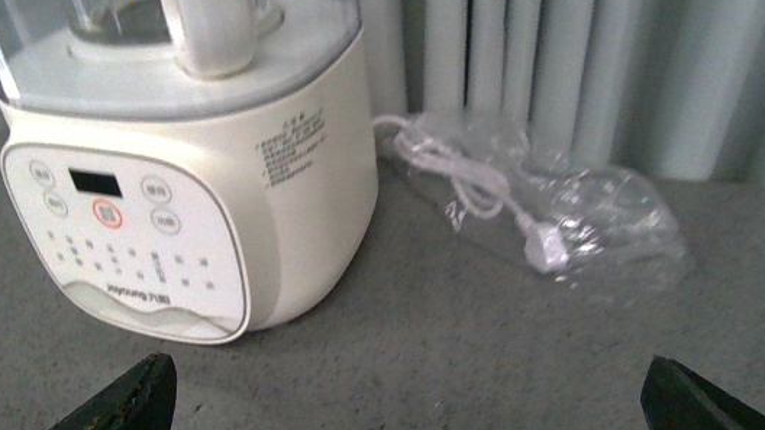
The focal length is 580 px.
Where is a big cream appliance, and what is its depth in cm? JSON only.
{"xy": [170, 31], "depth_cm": 28.2}
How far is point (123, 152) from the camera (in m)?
0.276
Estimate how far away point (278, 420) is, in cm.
32.8
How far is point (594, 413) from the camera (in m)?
0.317
